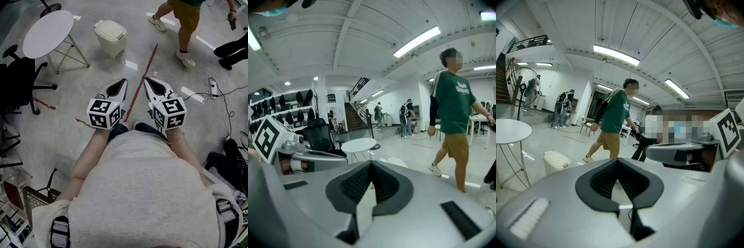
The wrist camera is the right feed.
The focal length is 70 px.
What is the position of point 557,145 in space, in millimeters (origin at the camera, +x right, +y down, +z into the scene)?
(-1427, 491, 1321)

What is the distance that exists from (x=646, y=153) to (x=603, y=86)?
170.51 inches

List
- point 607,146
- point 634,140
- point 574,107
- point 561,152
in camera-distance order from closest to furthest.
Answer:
point 607,146 < point 561,152 < point 574,107 < point 634,140

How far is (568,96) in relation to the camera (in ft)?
6.95

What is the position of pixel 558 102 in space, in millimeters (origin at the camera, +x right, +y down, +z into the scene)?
(-2054, -705, 1956)

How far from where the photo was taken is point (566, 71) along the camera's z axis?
2641 millimetres

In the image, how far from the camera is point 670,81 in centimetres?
175.5

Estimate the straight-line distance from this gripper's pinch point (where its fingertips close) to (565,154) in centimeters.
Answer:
160.5

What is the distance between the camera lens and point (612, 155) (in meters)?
0.97

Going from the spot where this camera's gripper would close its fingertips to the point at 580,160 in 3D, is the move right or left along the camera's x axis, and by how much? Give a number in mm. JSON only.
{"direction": "left", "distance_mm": 773}

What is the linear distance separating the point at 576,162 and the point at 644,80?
3558mm

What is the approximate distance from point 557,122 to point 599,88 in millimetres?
3502

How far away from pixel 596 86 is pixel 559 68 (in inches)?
98.67

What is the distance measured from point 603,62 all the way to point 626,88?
1.95 m

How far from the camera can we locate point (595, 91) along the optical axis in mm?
4764

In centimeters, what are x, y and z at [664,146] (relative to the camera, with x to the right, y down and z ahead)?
(9.1, 4.6, 13.4)

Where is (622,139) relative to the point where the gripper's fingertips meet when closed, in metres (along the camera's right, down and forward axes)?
(0.142, 0.782, 3.816)

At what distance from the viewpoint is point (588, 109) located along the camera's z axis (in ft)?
15.72

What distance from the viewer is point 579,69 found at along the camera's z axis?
9.155ft

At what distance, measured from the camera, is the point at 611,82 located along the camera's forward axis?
12.870ft

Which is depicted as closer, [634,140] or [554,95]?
[554,95]

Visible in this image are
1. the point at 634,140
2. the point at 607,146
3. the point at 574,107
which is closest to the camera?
the point at 607,146

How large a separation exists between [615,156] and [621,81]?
369.6cm

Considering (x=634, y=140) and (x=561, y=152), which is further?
(x=634, y=140)

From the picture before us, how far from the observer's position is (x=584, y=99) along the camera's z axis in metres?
3.52

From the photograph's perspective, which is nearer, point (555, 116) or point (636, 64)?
point (636, 64)

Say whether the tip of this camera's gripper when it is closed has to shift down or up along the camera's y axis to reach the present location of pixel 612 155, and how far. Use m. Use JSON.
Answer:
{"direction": "down", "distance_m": 0.393}
